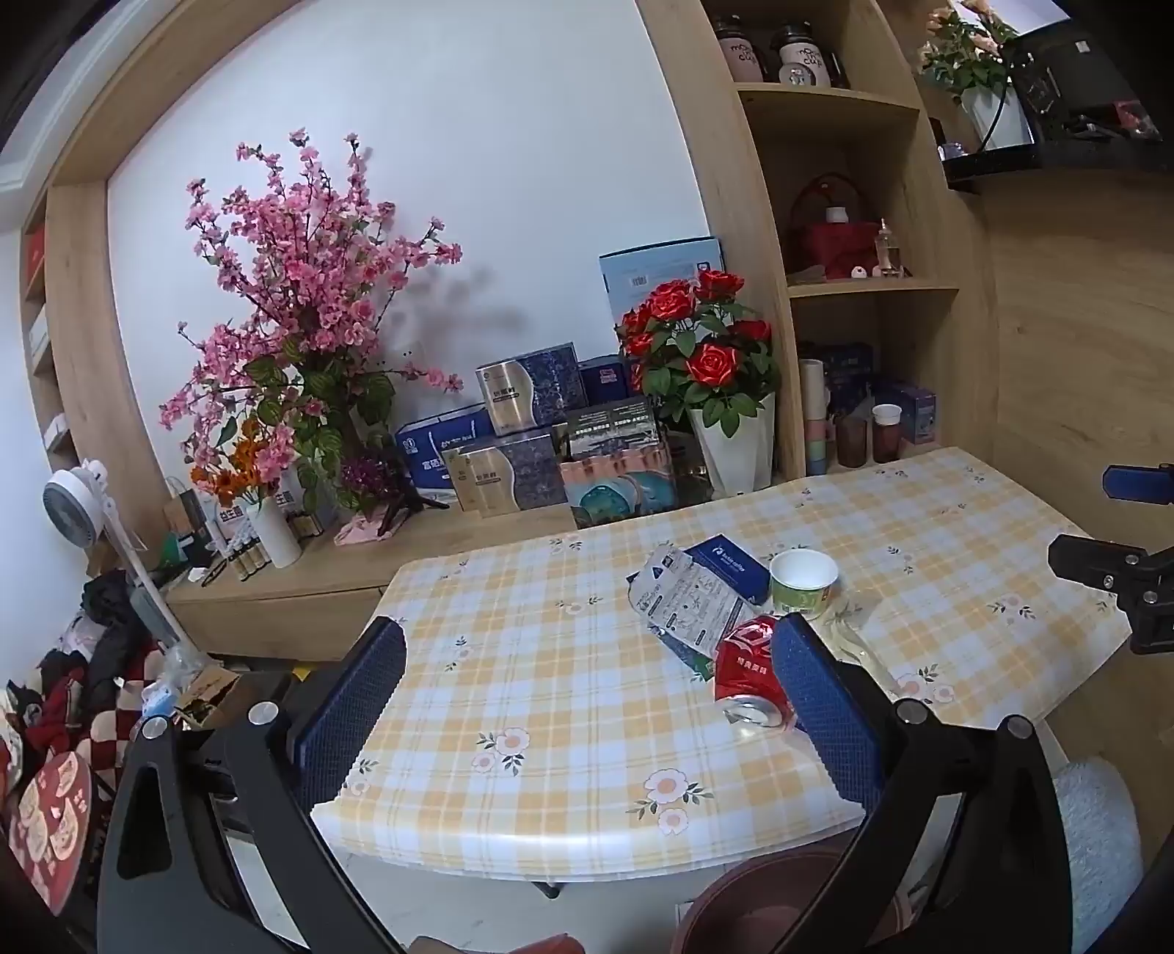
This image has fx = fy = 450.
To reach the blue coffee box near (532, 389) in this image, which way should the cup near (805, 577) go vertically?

up

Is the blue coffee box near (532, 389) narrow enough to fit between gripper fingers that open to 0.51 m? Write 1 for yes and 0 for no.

1

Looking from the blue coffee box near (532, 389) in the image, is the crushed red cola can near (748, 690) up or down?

down

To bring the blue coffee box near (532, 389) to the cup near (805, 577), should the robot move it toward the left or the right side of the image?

right

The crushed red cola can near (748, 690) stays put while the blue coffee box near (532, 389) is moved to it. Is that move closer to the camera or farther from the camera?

closer

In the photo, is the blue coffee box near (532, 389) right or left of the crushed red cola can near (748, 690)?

left

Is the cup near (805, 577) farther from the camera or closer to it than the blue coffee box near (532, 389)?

closer

